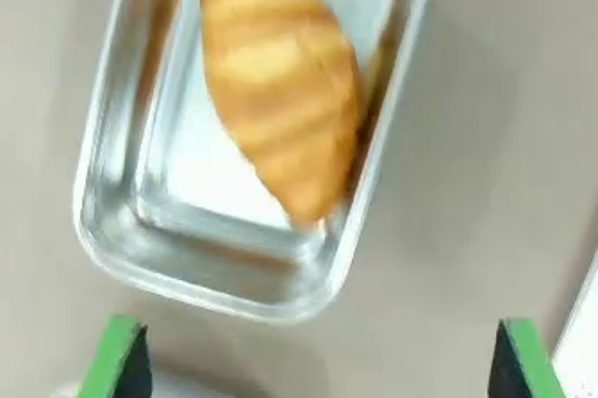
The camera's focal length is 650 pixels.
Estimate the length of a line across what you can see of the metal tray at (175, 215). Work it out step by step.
True size ≈ 12.7 cm
Edges: (102, 58), (386, 136)
Size in pixels = sqrt((386 - 102)^2 + (136 - 58)^2) = 295 px
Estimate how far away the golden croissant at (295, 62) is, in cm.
28.4
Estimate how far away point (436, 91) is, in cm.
31.9
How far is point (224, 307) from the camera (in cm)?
28.7
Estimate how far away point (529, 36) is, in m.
0.311
